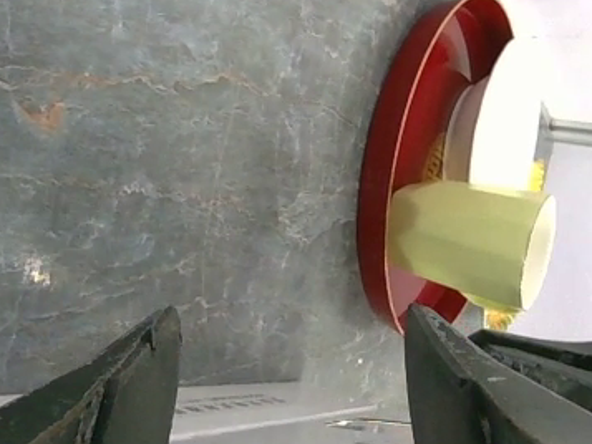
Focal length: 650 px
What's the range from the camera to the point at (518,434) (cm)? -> About 7.3 centimeters.
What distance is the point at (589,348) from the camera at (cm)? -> Approximately 39.4 centimeters.
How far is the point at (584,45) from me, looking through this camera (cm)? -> 71.5 centimeters.
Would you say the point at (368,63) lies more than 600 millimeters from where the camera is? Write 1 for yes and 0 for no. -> 0
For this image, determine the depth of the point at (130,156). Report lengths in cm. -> Estimated at 27.6 centimeters.
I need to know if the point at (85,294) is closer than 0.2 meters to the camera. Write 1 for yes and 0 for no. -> 0
